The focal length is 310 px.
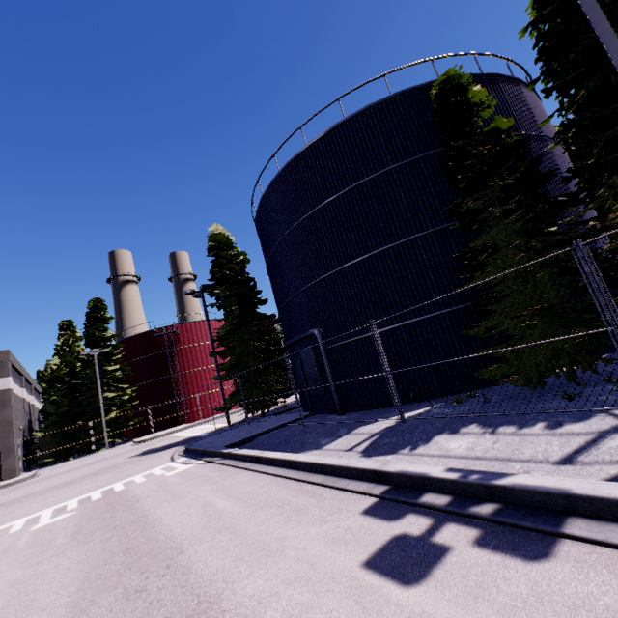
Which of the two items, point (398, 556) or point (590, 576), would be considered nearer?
point (590, 576)

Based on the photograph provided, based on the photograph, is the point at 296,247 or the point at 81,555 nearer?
the point at 81,555

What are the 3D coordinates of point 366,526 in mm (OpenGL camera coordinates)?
(811, -3072, -4359)

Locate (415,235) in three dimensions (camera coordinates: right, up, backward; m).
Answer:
(4.16, 2.88, -12.04)

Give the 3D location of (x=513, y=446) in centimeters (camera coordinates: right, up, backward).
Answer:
(390, -263, -591)

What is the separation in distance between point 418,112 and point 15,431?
126 feet

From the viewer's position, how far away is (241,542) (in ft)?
16.1

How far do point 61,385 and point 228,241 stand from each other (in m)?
26.4

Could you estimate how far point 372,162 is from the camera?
12953 millimetres

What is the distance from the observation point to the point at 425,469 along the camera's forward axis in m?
4.99

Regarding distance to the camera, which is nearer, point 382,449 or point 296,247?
point 382,449

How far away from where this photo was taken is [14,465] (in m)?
25.9

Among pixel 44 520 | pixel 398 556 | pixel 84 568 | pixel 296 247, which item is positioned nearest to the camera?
pixel 398 556

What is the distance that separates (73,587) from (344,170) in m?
14.5

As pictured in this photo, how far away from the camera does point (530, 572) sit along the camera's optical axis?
2.85 metres

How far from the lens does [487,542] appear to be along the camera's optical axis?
3.39 metres

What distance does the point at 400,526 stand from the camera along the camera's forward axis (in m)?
4.13

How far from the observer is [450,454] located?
6.59 metres

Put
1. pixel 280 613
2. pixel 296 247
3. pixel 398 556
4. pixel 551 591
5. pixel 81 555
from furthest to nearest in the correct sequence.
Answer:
pixel 296 247 > pixel 81 555 > pixel 398 556 > pixel 280 613 > pixel 551 591

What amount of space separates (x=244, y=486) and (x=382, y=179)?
39.1 feet

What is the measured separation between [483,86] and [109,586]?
19021mm

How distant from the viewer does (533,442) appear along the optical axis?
18.9 ft

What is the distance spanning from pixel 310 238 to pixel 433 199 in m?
5.45
